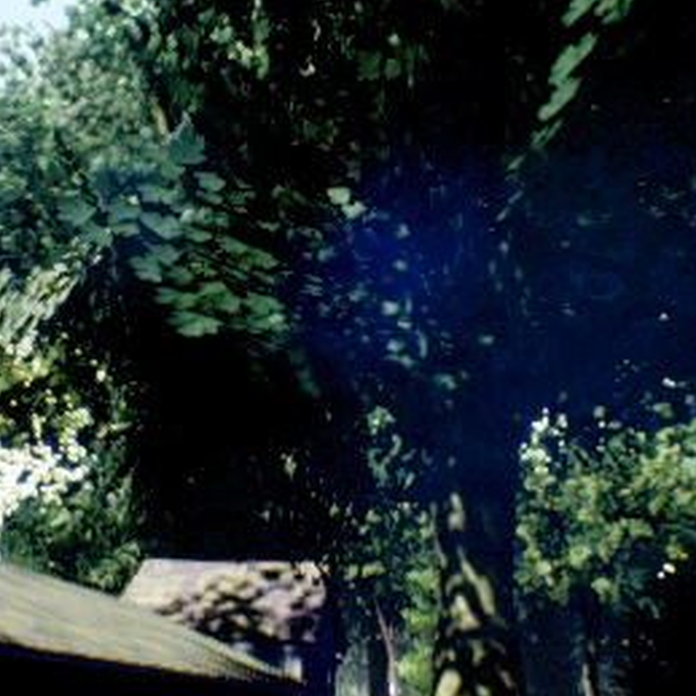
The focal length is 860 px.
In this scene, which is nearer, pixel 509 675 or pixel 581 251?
pixel 581 251

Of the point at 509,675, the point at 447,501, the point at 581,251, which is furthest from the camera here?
the point at 447,501

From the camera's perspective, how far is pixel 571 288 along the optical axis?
36.5 ft

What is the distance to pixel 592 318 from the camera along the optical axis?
11.2 metres

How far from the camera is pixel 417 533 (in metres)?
81.2

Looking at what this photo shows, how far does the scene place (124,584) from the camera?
262 ft

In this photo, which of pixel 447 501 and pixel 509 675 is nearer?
pixel 509 675

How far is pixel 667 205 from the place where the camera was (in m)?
9.70

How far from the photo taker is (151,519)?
80562 millimetres

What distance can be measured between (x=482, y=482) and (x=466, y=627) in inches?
96.8

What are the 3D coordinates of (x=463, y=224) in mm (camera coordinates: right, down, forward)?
(1407, -1613, 10934)

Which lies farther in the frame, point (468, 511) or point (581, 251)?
point (468, 511)

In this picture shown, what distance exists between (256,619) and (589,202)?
126 feet

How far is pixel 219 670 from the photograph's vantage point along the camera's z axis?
17.5m

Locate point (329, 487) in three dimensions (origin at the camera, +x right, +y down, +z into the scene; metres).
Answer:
(-0.49, 2.77, 18.45)

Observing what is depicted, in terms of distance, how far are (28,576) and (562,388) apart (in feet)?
45.5

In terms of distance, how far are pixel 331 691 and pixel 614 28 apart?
1945 inches

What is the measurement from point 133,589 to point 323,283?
42181 mm

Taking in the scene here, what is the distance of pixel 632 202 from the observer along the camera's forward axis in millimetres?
9990

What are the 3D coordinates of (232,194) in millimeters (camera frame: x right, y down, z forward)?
(-2066, -2744, 14778)

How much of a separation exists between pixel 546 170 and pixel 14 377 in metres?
23.4

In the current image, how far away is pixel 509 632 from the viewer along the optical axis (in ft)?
51.8

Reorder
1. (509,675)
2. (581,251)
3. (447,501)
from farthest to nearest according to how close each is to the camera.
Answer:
(447,501) → (509,675) → (581,251)
